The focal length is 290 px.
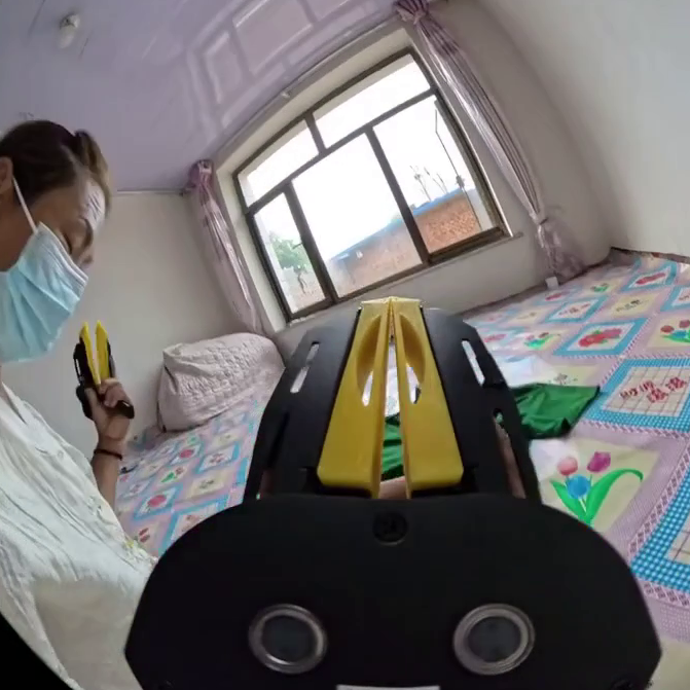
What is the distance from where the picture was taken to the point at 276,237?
9.774 feet

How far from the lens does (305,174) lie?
101.66 inches

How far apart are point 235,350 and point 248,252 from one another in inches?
42.60

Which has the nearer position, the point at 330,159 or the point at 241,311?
the point at 330,159

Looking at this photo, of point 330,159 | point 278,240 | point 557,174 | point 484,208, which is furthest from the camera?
point 278,240

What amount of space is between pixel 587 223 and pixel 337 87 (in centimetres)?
255.8

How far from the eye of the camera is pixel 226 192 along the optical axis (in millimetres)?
2908

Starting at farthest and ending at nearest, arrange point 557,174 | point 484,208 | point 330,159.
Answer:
point 330,159
point 484,208
point 557,174

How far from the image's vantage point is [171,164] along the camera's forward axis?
2.512m

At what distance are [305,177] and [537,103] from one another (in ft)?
7.217

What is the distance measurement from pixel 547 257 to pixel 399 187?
137.8 cm

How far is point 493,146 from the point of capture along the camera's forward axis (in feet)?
4.984

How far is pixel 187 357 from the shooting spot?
2403mm

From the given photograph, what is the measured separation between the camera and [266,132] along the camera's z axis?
247.9 cm

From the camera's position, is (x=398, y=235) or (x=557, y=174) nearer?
(x=557, y=174)

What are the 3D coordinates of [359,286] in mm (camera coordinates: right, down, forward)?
(128, -562, 2735)

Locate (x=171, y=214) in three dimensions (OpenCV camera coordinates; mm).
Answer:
(-2144, -1450, 2954)

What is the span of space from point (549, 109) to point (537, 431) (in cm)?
216.9

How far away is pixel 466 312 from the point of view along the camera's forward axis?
208.2 centimetres

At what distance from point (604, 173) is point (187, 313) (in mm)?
3836

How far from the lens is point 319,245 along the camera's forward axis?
277.8cm

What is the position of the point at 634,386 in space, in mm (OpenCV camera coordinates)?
(693, 131, 468)

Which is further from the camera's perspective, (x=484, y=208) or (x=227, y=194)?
(x=227, y=194)
